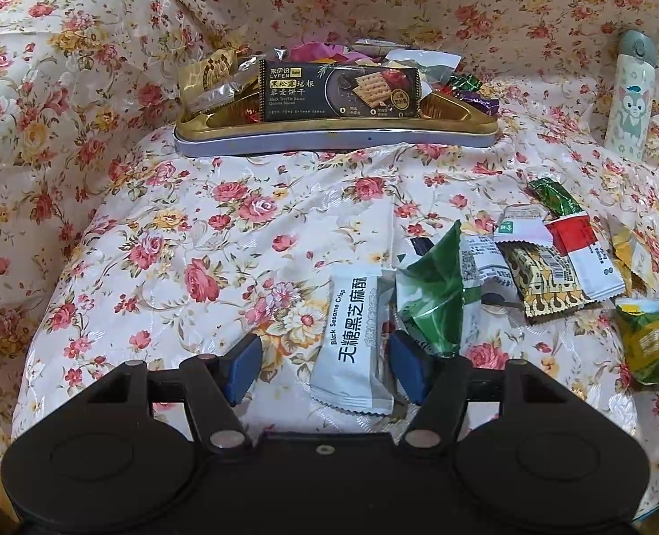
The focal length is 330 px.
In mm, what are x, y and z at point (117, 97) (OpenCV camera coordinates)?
(-202, -161, 236)

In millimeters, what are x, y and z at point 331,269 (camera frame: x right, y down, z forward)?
(1, 1, 194)

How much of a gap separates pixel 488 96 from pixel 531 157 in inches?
6.32

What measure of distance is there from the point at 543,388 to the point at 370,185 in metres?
0.193

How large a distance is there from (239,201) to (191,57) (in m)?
0.241

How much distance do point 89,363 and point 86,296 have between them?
0.052 meters

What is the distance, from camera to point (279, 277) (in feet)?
0.626

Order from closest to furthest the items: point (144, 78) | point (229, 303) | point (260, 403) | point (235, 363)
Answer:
point (235, 363) < point (260, 403) < point (229, 303) < point (144, 78)

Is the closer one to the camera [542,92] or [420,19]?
[420,19]

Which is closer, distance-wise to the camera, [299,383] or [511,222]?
[299,383]

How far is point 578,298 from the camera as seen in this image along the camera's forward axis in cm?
15.8

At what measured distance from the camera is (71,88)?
18.0 cm

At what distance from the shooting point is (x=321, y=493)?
0.047m

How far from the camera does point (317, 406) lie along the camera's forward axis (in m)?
0.145

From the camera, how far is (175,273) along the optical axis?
191 millimetres

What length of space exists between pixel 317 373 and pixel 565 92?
0.501m

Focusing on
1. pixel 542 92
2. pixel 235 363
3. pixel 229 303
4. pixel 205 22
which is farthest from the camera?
pixel 542 92

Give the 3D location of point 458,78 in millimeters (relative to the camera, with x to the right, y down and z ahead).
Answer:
(136, -198, 286)

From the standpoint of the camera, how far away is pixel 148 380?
0.079 m

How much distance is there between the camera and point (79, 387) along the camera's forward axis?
5.48 inches

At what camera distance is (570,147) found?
0.277m

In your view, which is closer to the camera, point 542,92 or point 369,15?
point 369,15

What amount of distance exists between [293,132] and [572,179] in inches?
10.53
